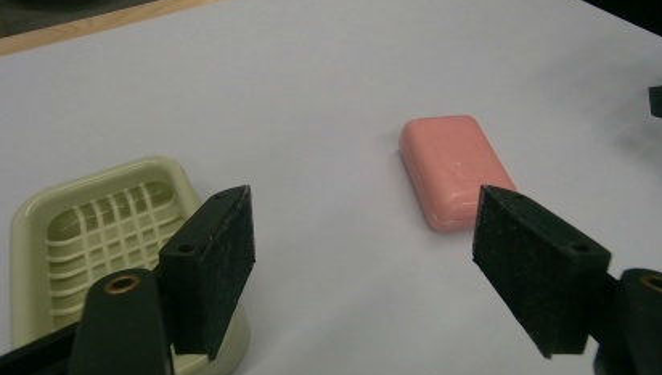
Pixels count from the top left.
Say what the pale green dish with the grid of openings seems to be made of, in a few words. Moulded plastic
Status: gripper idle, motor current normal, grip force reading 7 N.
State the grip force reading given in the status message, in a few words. 7 N
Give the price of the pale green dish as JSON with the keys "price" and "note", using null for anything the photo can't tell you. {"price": null, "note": "The price can't be told from the photo."}
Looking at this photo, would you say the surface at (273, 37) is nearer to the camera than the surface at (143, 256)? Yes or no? No.
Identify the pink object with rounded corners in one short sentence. It looks like a bar of soap.
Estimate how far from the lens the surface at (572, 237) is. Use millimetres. 72
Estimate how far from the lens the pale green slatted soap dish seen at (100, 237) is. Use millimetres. 185
